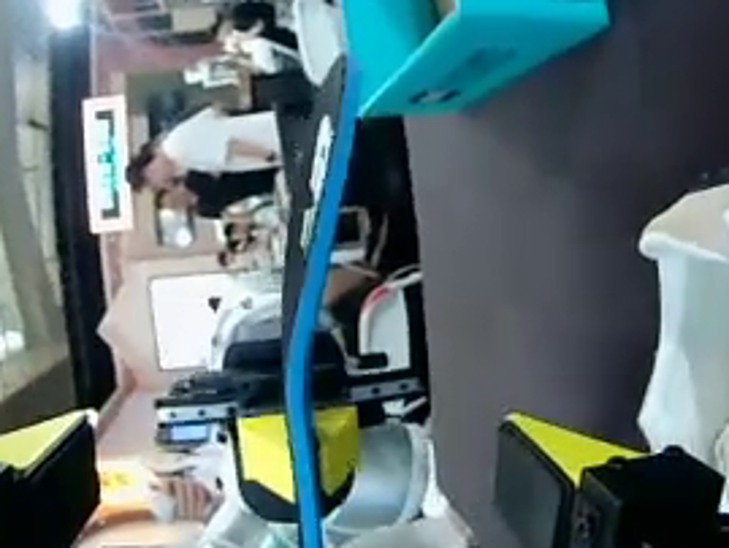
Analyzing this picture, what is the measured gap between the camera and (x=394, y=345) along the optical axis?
155.3 centimetres

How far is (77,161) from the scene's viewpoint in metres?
6.79

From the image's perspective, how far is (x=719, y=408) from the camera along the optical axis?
0.27m

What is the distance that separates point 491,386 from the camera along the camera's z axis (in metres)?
0.76

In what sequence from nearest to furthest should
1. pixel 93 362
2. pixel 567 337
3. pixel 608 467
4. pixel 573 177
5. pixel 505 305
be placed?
pixel 608 467
pixel 573 177
pixel 567 337
pixel 505 305
pixel 93 362

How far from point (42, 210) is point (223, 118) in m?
5.09

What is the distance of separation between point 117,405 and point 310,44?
6.58 meters

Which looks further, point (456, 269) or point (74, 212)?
point (74, 212)

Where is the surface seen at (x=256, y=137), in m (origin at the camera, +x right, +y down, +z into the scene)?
(-0.587, -0.746, 3.014)

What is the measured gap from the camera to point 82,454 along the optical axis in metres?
0.10

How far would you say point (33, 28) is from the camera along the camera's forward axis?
571.5cm

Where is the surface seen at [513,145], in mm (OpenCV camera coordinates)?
(170, -141, 618)

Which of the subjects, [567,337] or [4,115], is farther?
[4,115]

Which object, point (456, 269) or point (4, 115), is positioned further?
point (4, 115)

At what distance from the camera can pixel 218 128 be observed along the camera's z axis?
300.8 centimetres

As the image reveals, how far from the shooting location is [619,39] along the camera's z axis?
1.325 ft

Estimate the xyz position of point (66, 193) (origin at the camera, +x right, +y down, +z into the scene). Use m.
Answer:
(-3.976, -1.020, 6.848)

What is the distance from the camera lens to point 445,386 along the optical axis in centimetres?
94.7

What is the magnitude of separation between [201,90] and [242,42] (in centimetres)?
231.5

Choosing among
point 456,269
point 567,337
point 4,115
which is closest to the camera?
point 567,337

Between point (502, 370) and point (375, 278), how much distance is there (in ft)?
3.31

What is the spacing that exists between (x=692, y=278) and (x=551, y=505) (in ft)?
0.77

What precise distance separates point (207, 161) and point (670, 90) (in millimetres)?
2932
